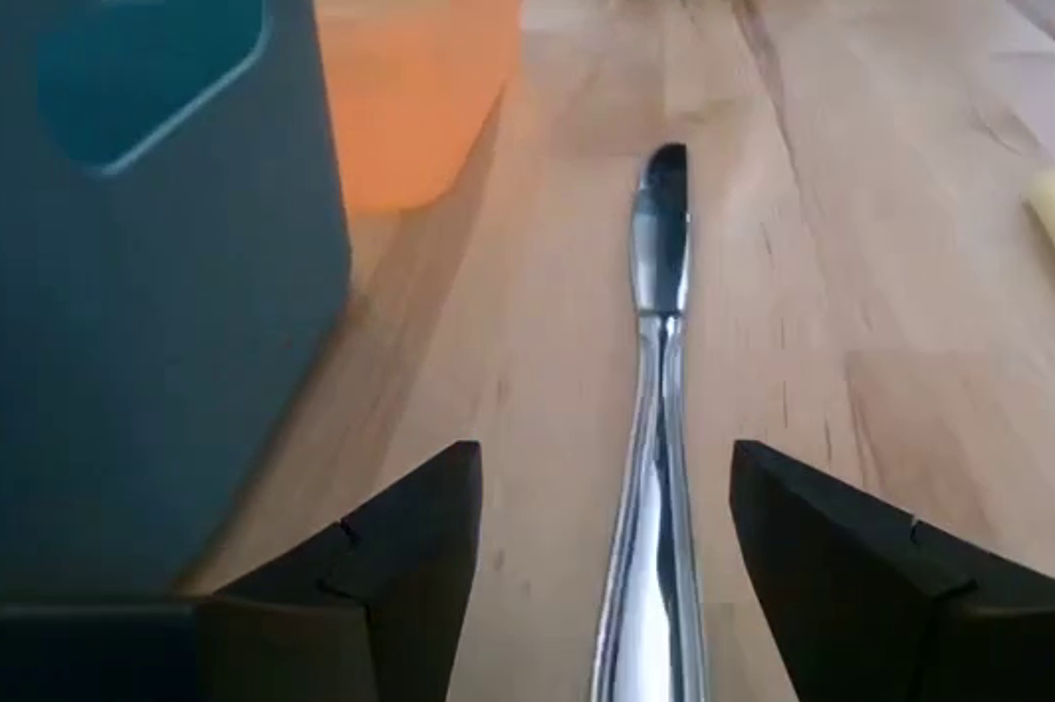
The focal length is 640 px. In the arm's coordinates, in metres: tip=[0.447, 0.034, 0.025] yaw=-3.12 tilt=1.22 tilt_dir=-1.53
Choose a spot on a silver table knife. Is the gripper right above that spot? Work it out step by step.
Silver table knife: pixel (649, 657)
Spot straight below the gripper: (610, 563)
Gap right in the image ≈ 0.006 m
Gap up in the image ≈ -0.019 m
Image right, in the arm's axes = (cos(yaw), sin(yaw)) = (cos(-3.12), sin(-3.12)) = (-1.000, -0.022)
Image up, in the arm's axes = (-sin(yaw), cos(yaw)) = (0.022, -1.000)
Move = gap right * image right + gap up * image up = 0.006 * (-1.000, -0.022) + (-0.019) * (0.022, -1.000) = (-0.006, 0.019) m
Goal = tip + move = (0.447, 0.034) + (-0.006, 0.019) = (0.441, 0.053) m
Distance to move = sqrt((-0.006)^2 + 0.019^2) = 0.01992 m
Lined up (within 0.02 m)? 0.01992 < 0.02, so yes
